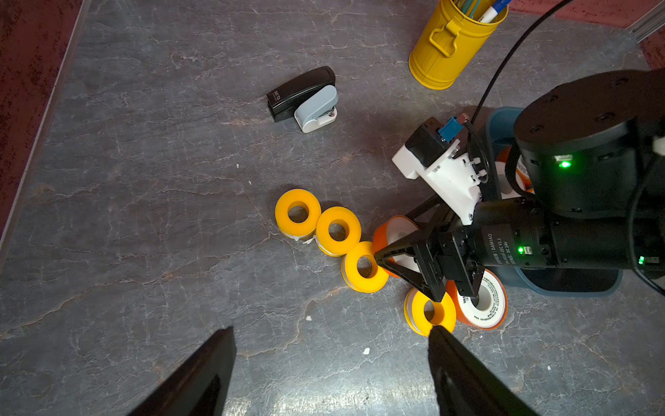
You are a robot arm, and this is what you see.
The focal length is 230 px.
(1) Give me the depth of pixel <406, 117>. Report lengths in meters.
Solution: 0.389 m
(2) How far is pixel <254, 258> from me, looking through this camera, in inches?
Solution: 11.6 in
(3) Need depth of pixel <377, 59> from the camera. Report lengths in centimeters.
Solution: 41.4 cm
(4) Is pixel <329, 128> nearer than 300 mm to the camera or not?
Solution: no
